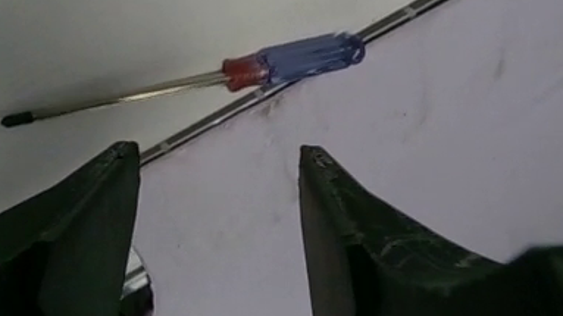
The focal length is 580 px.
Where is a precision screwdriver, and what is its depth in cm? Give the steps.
Pixel: (305, 58)
Endpoints: (4, 125), (364, 45)
Span in pixels = √((364 - 4)² + (125 - 45)²) = 369 px
Actual span ≈ 17.0 cm
Distance = focal length · actual span / span in pixels = 580 · 17.0 / 369 = 26.7 cm
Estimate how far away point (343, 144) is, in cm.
34.1
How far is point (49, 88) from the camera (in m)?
0.232
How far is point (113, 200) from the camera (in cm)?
12.3
